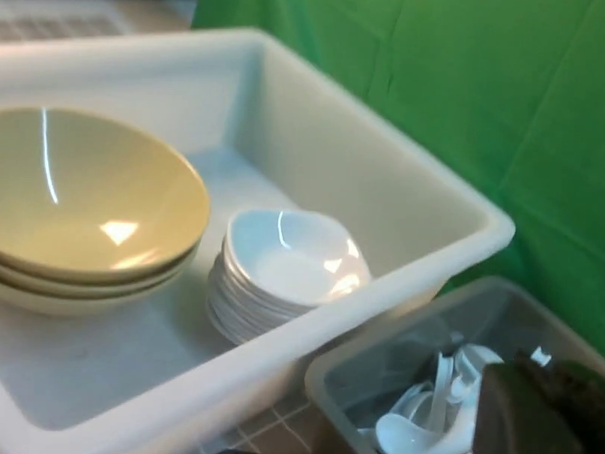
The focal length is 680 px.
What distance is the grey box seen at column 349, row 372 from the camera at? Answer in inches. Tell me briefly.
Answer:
21.0 in or so.
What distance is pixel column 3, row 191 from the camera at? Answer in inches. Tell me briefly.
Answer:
23.3 in or so.
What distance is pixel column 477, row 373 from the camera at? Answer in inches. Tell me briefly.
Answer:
25.7 in or so.
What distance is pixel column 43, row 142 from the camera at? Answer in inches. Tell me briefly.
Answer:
24.5 in or so.
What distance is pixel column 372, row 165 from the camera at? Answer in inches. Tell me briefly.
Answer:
29.1 in or so.
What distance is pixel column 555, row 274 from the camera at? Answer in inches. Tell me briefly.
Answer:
25.6 in or so.
